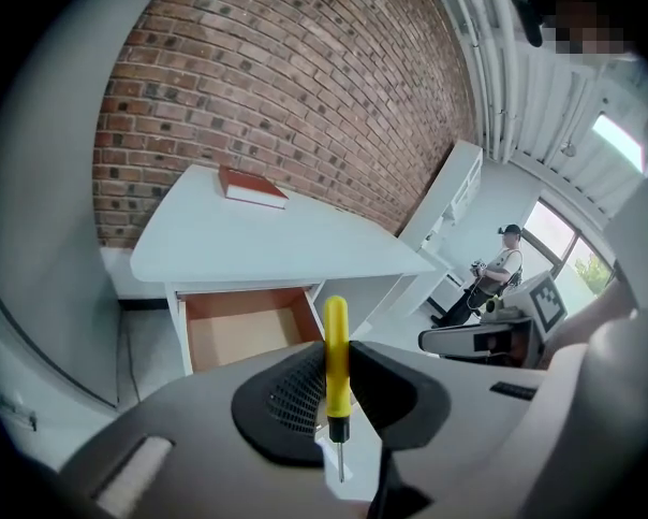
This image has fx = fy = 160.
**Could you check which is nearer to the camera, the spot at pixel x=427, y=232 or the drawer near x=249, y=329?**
The drawer near x=249, y=329.

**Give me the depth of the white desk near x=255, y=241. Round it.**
~27 centimeters.

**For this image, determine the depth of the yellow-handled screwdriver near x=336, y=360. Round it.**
~10 centimeters.

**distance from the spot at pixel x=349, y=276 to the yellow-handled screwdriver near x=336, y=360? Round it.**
~22 centimeters.

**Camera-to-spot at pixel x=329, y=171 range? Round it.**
~82 centimeters.

